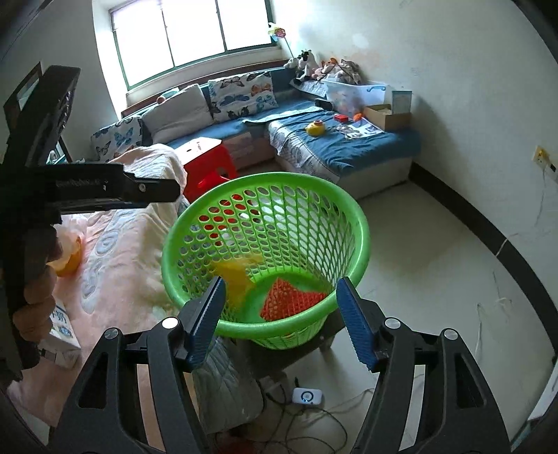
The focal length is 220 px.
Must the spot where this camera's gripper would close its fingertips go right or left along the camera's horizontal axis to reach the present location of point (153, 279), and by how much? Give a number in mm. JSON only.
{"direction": "left", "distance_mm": 165}

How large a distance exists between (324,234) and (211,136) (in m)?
1.39

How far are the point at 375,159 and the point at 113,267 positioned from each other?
109.7 centimetres

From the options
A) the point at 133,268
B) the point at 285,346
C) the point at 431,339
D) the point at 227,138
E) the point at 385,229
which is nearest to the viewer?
the point at 431,339

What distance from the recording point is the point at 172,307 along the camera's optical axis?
23.7 centimetres

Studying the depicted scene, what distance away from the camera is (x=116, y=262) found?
0.715 feet

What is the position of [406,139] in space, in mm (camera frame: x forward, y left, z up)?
(1018, -723, 495)

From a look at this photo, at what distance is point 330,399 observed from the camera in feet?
1.76

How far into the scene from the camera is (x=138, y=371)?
0.428 feet

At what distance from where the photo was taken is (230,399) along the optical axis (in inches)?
11.62

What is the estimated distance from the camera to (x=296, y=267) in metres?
0.48

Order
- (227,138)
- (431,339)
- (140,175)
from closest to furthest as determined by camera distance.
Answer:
(431,339), (140,175), (227,138)

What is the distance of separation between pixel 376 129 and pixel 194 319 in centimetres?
131.2

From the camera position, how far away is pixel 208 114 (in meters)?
1.68

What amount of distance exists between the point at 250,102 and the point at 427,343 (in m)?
2.00

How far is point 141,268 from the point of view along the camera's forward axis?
0.734 feet

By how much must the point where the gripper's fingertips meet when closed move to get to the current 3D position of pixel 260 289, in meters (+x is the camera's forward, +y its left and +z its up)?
(0.339, 0.047, -0.107)

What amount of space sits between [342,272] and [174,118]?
1941 mm

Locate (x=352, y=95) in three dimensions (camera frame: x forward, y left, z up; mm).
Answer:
(1157, -467, 842)

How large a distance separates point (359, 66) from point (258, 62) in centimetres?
154.0

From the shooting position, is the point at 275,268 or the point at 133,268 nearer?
the point at 133,268

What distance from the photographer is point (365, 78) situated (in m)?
1.26

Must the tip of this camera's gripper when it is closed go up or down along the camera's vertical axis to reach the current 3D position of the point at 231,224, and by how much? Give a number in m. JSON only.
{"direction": "up", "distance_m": 0.039}

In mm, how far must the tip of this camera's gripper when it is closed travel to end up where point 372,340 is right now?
69

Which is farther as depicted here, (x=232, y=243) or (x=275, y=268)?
(x=275, y=268)

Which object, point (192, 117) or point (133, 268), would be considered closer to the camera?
point (133, 268)

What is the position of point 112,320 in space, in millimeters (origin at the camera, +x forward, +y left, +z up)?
(157, 177, -99)
